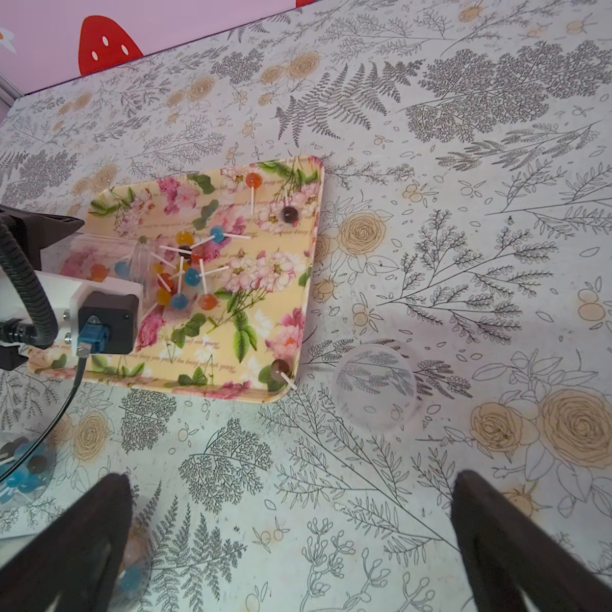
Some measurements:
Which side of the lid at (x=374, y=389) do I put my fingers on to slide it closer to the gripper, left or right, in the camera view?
right
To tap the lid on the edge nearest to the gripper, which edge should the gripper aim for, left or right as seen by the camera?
left
